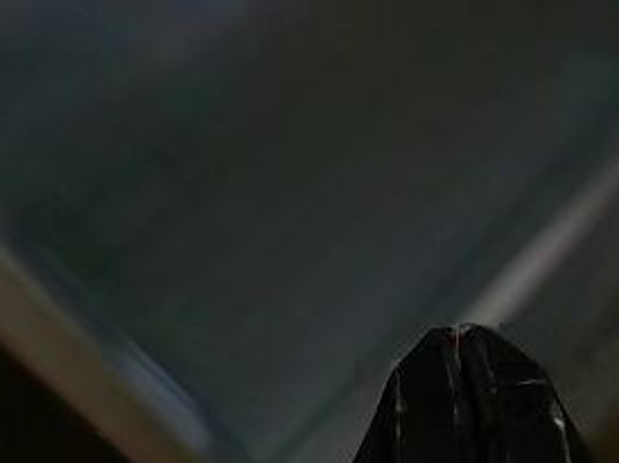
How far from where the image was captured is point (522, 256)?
0.398 meters

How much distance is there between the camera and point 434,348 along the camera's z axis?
9.5cm

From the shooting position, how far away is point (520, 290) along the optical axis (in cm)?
38.8

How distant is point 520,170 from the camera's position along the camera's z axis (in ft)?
1.458

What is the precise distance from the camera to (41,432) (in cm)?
21.2

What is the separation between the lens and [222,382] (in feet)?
1.440

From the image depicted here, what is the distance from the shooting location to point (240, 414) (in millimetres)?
423

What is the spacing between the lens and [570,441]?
0.079 m
